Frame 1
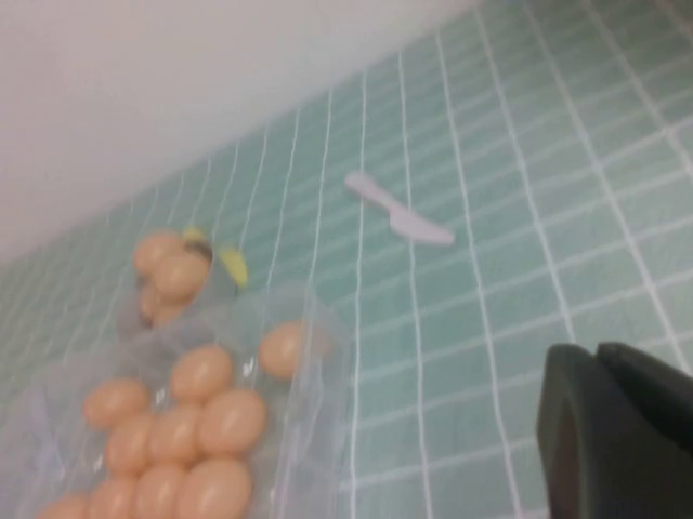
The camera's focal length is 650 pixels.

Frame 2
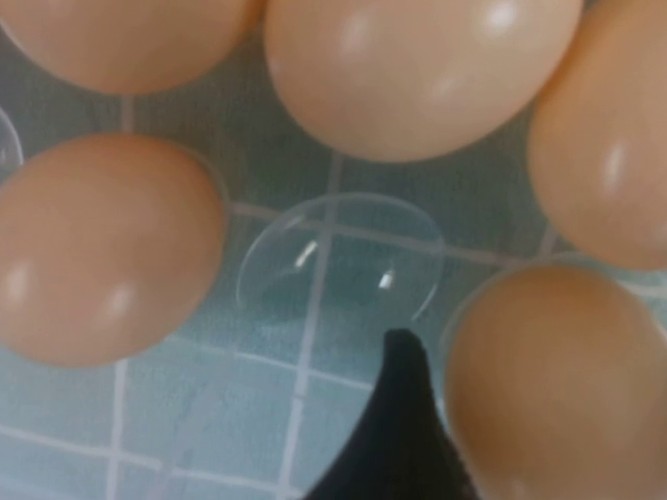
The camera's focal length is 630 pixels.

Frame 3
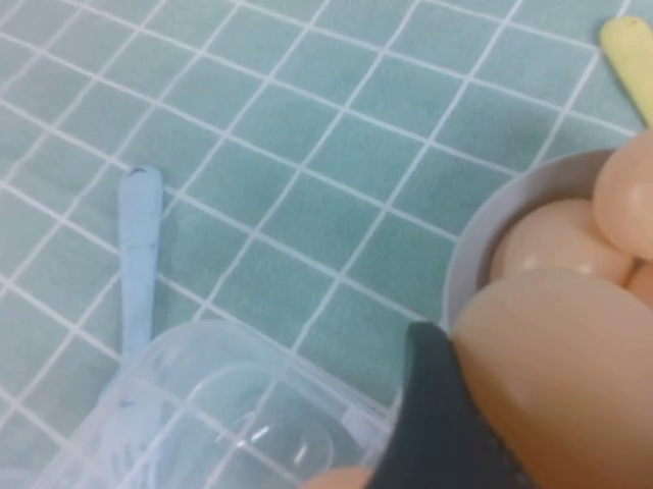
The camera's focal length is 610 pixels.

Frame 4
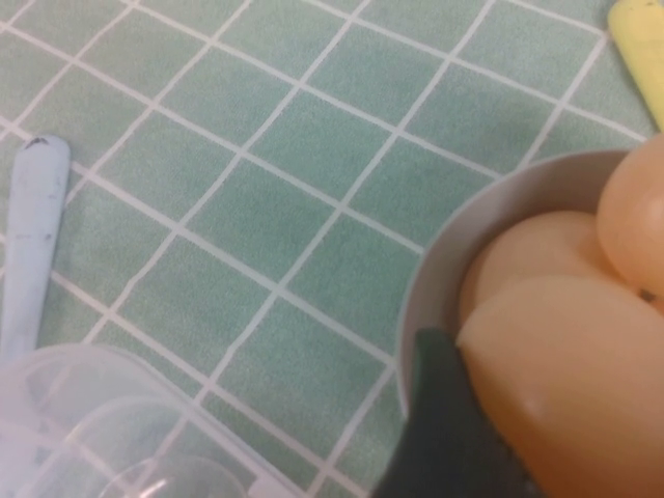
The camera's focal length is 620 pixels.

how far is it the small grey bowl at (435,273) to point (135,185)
about 5.0 inches
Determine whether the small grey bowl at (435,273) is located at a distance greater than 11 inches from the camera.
no
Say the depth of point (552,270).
about 6.3 inches
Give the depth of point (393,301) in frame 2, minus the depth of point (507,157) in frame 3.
-4.8 inches
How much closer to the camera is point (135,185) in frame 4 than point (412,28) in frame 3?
2.8 inches
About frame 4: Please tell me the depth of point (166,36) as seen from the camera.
about 10.8 inches
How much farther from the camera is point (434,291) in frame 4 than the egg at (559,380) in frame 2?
3.0 inches
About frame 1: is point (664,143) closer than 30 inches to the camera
yes
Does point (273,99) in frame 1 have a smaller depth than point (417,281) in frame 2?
no
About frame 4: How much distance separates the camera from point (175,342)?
about 8.3 inches
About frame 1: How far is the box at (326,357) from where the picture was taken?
about 17.0 inches
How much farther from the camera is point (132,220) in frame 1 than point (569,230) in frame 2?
30.8 inches
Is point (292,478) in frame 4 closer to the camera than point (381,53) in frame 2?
no
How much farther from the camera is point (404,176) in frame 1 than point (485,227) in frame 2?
17.0 inches
